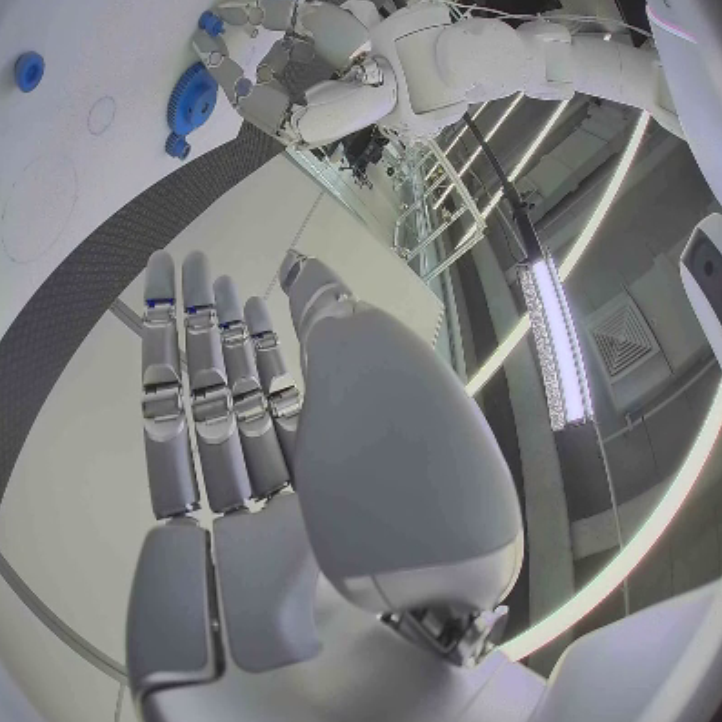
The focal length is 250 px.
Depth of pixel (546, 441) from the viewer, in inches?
57.3 in

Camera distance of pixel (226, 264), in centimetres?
82.5 cm

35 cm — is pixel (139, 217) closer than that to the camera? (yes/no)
yes

